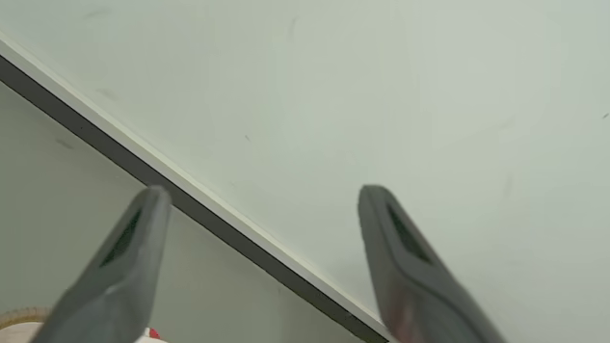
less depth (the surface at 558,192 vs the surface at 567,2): the surface at 567,2
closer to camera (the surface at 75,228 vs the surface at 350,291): the surface at 75,228
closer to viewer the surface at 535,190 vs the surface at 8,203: the surface at 8,203
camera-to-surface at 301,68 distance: 67 cm
